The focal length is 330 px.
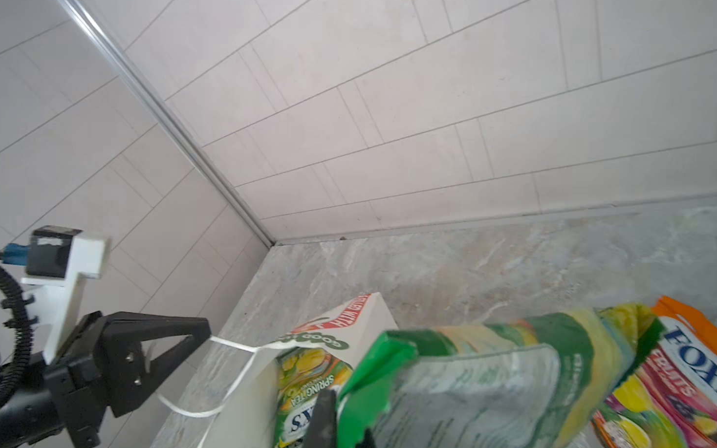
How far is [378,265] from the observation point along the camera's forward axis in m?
0.71

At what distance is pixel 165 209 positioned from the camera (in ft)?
2.59

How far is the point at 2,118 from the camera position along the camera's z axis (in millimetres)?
564

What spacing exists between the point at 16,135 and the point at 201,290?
481mm

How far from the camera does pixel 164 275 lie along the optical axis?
2.544 feet

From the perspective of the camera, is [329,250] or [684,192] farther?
[329,250]

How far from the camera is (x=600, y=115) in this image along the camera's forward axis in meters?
0.49

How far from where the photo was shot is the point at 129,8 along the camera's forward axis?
2.051 ft

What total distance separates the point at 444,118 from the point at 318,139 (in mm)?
264

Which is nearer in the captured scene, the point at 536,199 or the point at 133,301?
the point at 536,199

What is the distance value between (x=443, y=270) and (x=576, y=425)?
496mm

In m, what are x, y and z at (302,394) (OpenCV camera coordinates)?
(-0.083, 0.230, 0.473)

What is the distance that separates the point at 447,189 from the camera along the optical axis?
0.67 meters

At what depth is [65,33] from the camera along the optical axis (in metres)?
0.65

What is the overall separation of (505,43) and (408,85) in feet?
0.48

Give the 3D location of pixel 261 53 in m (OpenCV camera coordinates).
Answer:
(-0.185, -0.297, 0.598)

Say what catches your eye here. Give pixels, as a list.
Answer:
- green-yellow pouch [484,390]
